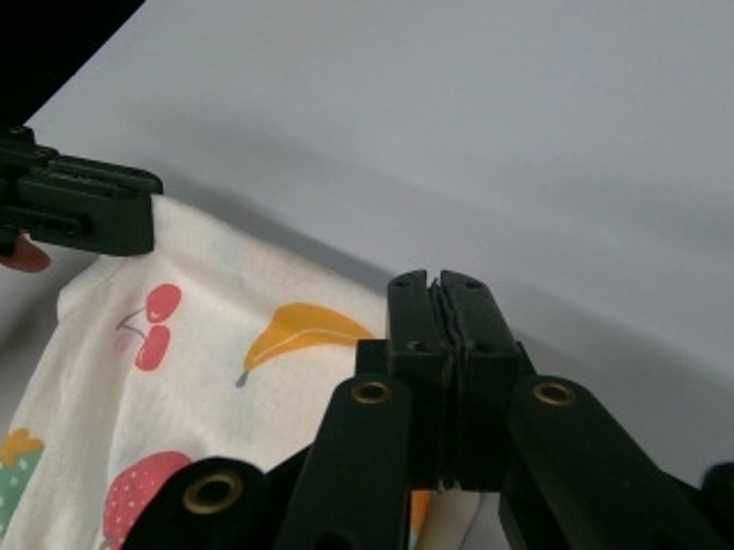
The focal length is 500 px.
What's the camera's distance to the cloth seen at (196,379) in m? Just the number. 0.156
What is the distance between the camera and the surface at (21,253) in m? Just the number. 0.219
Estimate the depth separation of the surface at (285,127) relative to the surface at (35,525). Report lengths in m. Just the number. 0.094
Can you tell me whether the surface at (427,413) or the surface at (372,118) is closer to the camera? surface at (427,413)
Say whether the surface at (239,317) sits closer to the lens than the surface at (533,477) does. no
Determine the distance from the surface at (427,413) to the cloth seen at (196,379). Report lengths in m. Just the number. 0.101
